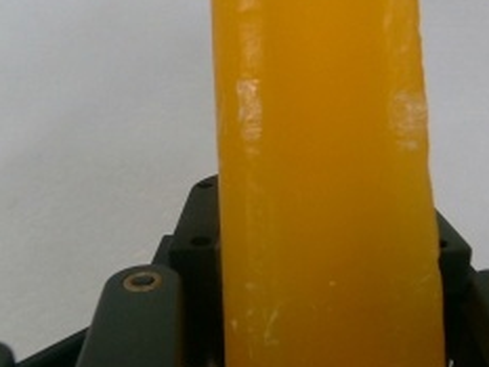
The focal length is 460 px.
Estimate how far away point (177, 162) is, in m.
0.18
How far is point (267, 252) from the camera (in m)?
0.07
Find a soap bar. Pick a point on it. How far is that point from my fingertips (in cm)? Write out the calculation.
Where the fingertips would meet: pixel (291, 204), depth ≈ 10.8 cm
Soap bar: pixel (334, 313), depth ≈ 7.2 cm
Ahead = object depth - fingertip depth = 7.2 - 10.8 = -3.6 cm
Right of the fingertips ≈ 0.5 cm
Down from the fingertips ≈ 1.9 cm
Distance = √(ahead² + right² + down²) = √((-3.6)² + 0.5² + 1.9²) = 4.1 cm
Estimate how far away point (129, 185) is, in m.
0.18
